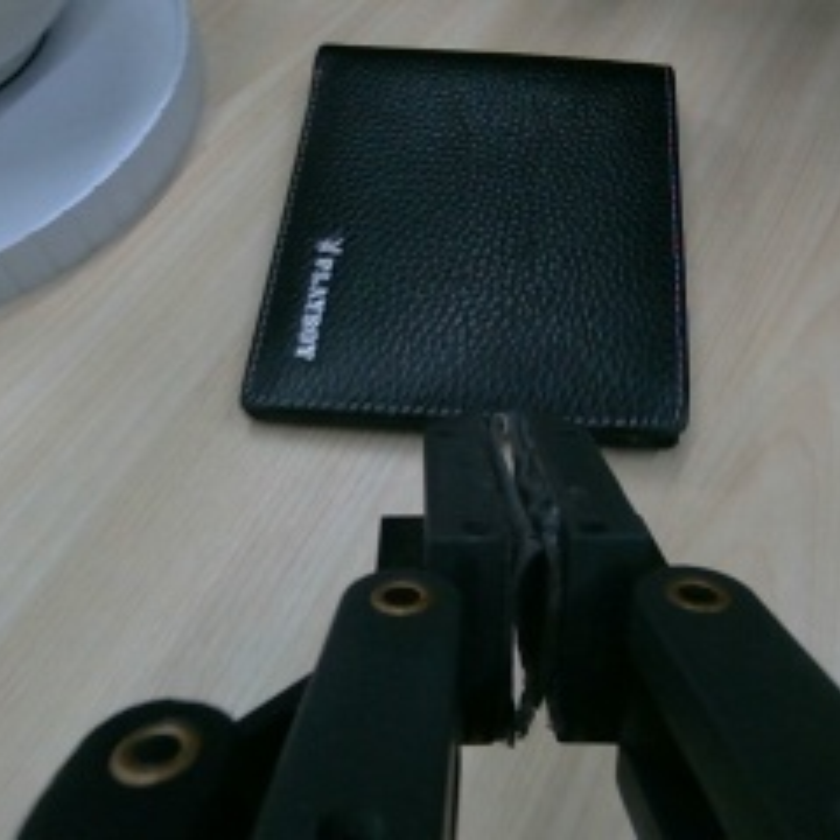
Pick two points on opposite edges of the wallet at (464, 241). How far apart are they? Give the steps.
True size ≈ 9.8 cm
Edges: (282, 229), (680, 256)
Apparent size = √((680 - 282)² + (256 - 229)²) = 399 px
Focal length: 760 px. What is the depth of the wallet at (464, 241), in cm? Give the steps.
Distance = focal length × true size / apparent size = 760 × 9.8 / 399 = 18.7 cm
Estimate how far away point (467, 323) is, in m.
0.175
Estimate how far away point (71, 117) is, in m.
0.204
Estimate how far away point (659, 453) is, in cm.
17.3
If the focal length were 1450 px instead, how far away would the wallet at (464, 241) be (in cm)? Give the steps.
Distance = focal length × true size / apparent size = 1450 × 9.8 / 399 = 35.6 cm
